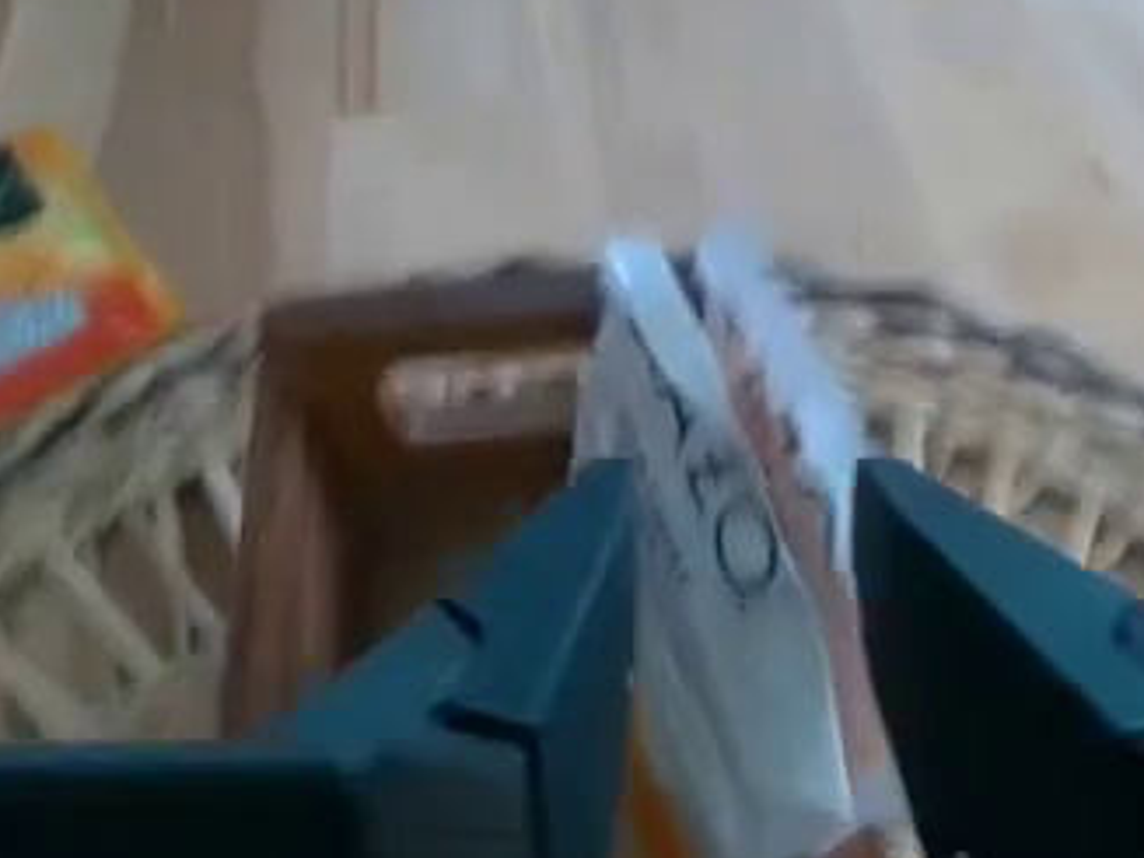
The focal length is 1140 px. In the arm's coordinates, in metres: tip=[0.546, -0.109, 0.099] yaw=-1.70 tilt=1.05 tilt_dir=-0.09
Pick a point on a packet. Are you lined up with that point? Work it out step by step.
Packet: at (722, 590)
Where the gripper would land if it went straight down: (762, 581)
Error right in the image ≈ -0.004 m
Error up in the image ≈ 0.001 m
Image right, in the arm's axes = (cos(yaw), sin(yaw)) = (cos(-1.70), sin(-1.70)) = (-0.129, -0.992)
Image up, in the arm's axes = (-sin(yaw), cos(yaw)) = (0.992, -0.129)
Move = error right × image right + error up × image up = -0.004 × (-0.129, -0.992) + 0.001 × (0.992, -0.129) = (0.002, 0.004) m
Target = tip + move = (0.546, -0.109) + (0.002, 0.004) = (0.548, -0.105) m
Length of the move = √(0.002² + 0.004²) = 0.004 m
Lined up (within 0.02 m)? 0.004 < 0.02, so yes
